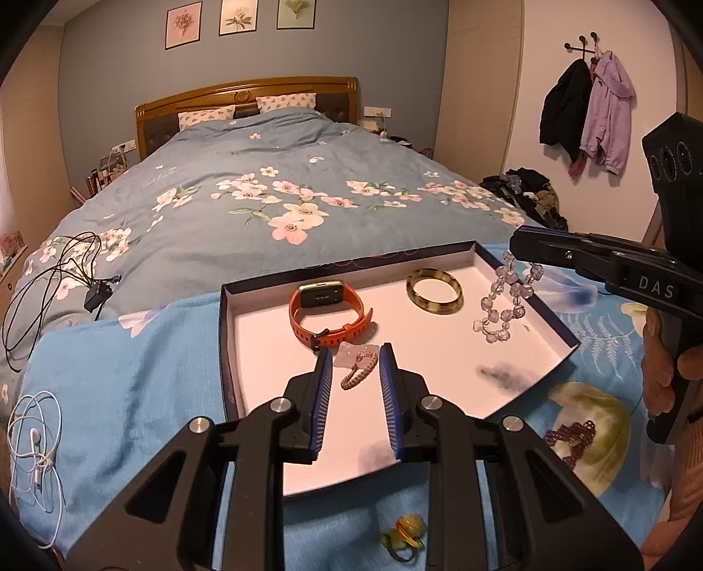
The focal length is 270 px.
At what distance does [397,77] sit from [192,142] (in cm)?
174.8

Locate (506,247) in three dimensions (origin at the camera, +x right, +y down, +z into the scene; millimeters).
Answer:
(234, -56, 367)

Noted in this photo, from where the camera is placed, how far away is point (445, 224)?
594 millimetres

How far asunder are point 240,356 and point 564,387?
0.30 metres

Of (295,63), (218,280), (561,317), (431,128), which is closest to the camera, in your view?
(561,317)

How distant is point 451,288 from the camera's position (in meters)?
0.29

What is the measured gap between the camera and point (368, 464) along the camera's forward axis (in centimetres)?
14.7

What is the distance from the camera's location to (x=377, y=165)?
985 millimetres

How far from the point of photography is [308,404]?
0.08 metres

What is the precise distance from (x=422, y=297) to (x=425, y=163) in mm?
985

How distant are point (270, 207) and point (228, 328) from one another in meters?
0.36

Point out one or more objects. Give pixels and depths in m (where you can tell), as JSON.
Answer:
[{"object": "dark red bead string", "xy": [571, 439]}, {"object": "tortoiseshell bangle", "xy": [434, 290]}, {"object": "green-yellow trinket", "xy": [404, 533]}, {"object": "orange watch", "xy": [327, 309], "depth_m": 0.254}, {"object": "shallow box tray", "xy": [232, 351], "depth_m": 0.199}, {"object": "clear bead bracelet", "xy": [505, 302]}]

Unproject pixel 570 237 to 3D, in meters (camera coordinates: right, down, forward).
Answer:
(0.124, -0.026, 0.117)

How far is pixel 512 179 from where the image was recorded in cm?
139.2

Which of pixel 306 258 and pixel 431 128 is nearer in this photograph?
pixel 306 258

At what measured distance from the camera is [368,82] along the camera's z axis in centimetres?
181.3

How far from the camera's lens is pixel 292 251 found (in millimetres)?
439

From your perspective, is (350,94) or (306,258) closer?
(306,258)
